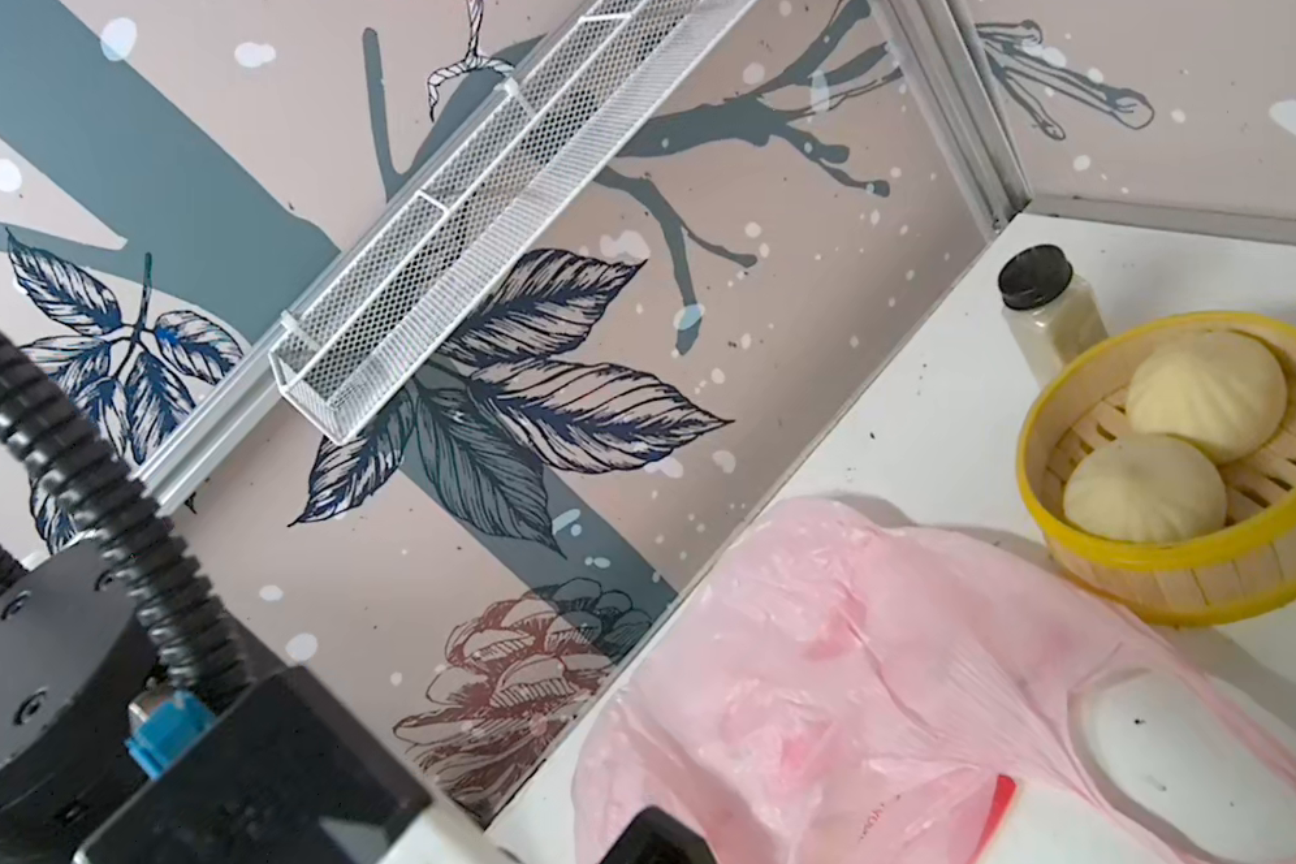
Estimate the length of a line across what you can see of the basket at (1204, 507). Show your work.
True size ≈ 17.1 cm
Opposite edges: (1155, 322), (1235, 620)
Size in pixels = sqrt((1235 - 1155)^2 + (620 - 322)^2) = 309 px
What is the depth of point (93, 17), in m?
0.522
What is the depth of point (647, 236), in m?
0.710
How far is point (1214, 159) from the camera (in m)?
0.637
